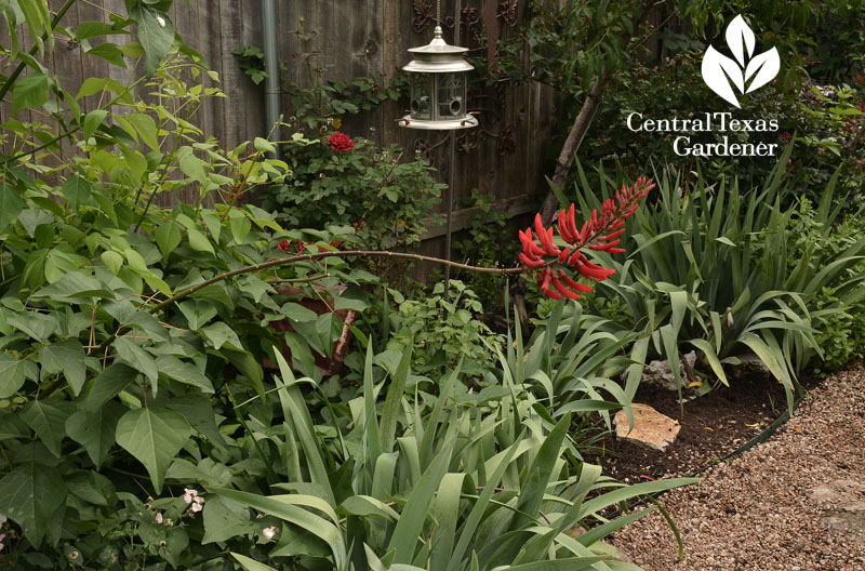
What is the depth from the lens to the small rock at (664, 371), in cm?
369.7
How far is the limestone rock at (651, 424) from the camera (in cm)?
335.9
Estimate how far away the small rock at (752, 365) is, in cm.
381.1
